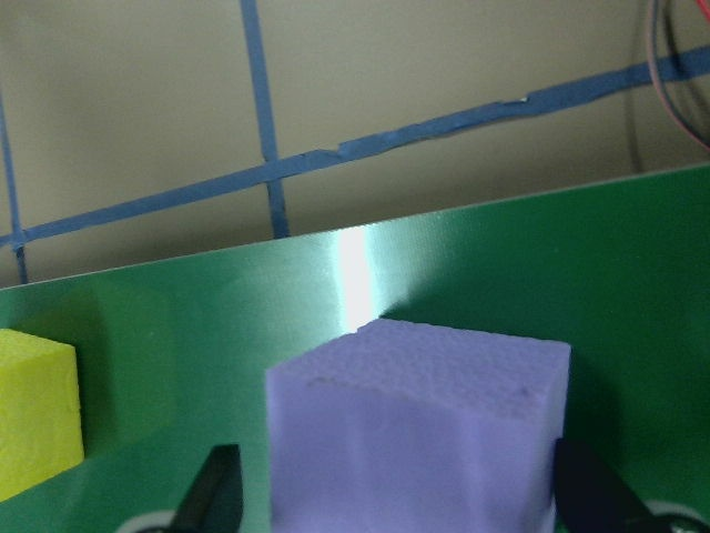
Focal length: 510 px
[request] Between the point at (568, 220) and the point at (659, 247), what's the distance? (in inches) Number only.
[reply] 0.9
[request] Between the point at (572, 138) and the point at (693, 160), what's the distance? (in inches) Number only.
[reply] 1.7
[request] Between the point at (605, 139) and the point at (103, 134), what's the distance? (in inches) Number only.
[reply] 11.8
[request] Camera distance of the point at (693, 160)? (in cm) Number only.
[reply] 18.7
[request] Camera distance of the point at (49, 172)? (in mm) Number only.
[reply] 368
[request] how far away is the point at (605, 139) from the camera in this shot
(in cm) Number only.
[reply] 20.0
